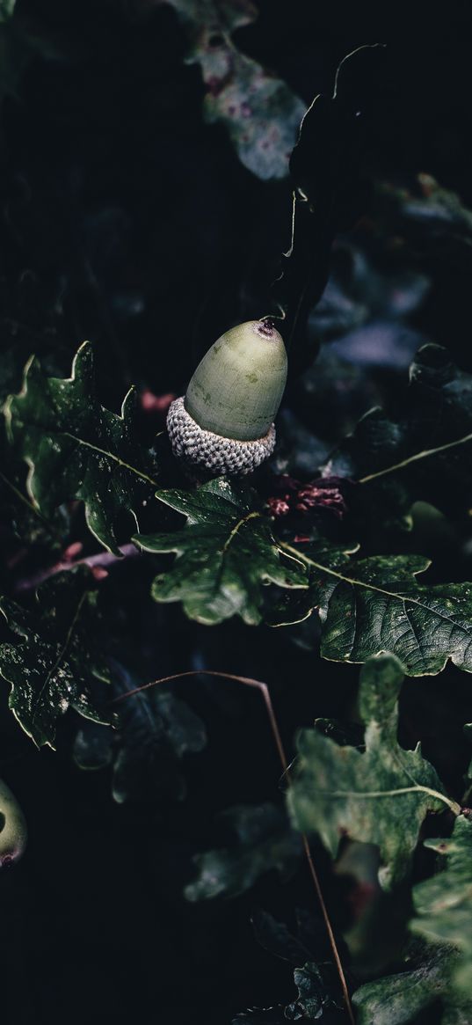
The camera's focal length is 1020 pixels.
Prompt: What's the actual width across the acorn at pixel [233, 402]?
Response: 1.7 centimeters

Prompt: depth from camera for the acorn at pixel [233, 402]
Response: 18.6 centimeters

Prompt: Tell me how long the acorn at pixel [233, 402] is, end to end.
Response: 2.9 centimeters

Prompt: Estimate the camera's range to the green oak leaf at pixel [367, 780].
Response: 16.5 centimeters

